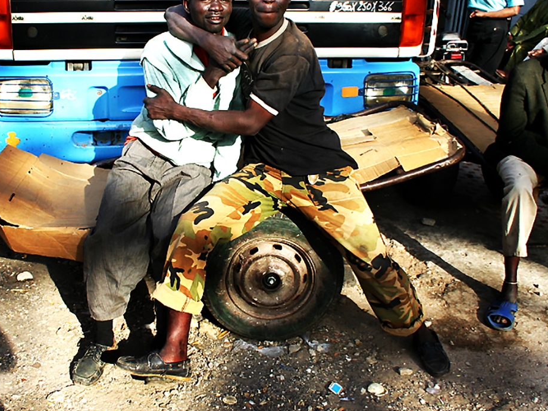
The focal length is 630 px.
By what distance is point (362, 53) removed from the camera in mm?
4387

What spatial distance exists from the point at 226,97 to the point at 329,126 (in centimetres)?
138

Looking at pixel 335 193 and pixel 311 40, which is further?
pixel 311 40

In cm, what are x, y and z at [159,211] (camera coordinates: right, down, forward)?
(-57, 3, 308)

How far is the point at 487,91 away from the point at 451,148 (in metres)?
1.94

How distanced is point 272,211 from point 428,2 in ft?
7.10

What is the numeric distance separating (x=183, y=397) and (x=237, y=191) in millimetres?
1000

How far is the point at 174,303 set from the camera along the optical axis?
2.90m

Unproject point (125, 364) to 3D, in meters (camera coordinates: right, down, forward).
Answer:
(-0.71, 0.76, 2.99)

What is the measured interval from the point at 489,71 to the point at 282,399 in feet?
20.0

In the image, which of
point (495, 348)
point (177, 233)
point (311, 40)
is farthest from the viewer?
point (311, 40)

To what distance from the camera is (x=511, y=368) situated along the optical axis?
10.9 ft

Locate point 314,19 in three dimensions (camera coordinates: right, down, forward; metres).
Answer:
(0.26, -1.23, 4.21)

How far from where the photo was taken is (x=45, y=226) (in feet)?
11.1

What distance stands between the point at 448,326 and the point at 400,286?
718mm

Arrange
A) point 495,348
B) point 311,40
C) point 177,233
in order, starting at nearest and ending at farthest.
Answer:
point 177,233 < point 495,348 < point 311,40

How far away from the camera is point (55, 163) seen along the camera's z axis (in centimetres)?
401

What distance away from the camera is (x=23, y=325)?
3.40 m

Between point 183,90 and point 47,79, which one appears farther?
point 47,79

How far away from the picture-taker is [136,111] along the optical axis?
406cm

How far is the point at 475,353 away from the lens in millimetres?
3436

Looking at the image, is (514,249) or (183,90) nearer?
(183,90)

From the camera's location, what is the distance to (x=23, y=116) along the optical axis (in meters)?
3.92
